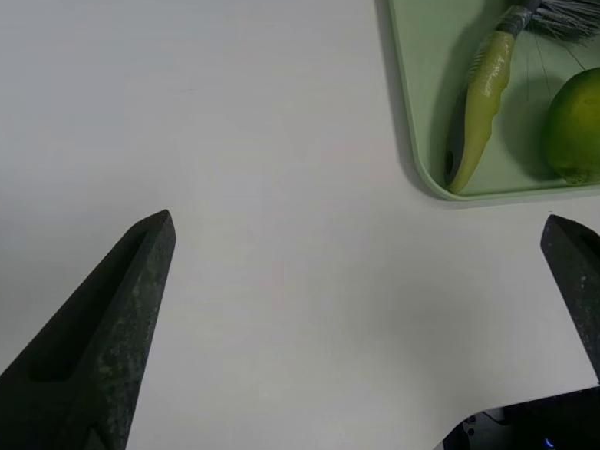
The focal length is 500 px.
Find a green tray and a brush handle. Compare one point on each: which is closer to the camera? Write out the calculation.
Green tray: at (448, 1), depth ≈ 37.0 cm
Brush handle: at (492, 59), depth ≈ 33.5 cm
Comparison: 33.5 < 37.0
Closer to the camera: brush handle
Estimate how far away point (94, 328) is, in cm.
8.7
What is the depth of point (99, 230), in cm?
29.5
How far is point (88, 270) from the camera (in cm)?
29.1
